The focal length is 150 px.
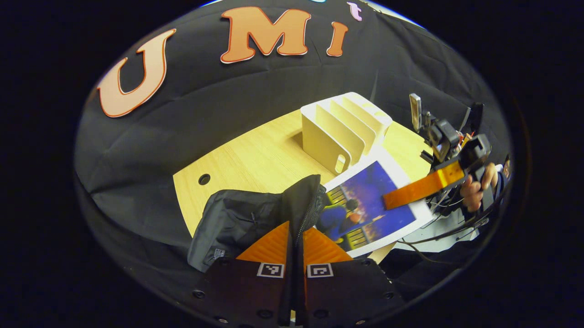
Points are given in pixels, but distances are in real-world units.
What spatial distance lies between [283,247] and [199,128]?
1.779ft

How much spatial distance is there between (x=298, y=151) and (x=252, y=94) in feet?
1.054

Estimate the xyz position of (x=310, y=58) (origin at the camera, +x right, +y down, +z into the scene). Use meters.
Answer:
(0.091, -0.561, 0.489)

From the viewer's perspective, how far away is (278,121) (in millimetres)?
694

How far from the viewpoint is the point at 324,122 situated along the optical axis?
487 mm

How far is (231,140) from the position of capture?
0.611 metres

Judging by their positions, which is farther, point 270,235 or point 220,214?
point 220,214

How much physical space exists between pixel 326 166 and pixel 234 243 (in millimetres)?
411

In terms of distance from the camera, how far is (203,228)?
0.293 meters

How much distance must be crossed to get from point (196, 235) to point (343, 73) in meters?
1.100

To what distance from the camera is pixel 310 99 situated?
729 mm

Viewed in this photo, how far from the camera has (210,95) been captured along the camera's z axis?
382 mm

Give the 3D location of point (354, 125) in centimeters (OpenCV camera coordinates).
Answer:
(23.4, -17.5, 48.1)

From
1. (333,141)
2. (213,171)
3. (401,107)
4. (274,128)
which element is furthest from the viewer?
(401,107)

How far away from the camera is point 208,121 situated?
460 mm

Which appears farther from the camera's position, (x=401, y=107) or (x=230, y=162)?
(x=401, y=107)

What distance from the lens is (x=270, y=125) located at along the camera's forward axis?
0.678 meters

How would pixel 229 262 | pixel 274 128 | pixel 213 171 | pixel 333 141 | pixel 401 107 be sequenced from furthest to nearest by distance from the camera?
pixel 401 107, pixel 274 128, pixel 213 171, pixel 333 141, pixel 229 262

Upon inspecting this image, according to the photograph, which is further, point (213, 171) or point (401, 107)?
point (401, 107)

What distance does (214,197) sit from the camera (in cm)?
32.8

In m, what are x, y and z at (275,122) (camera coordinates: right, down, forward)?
(-0.076, -0.251, 0.689)

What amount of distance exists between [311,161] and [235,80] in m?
0.443

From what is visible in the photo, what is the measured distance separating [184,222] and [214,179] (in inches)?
9.80
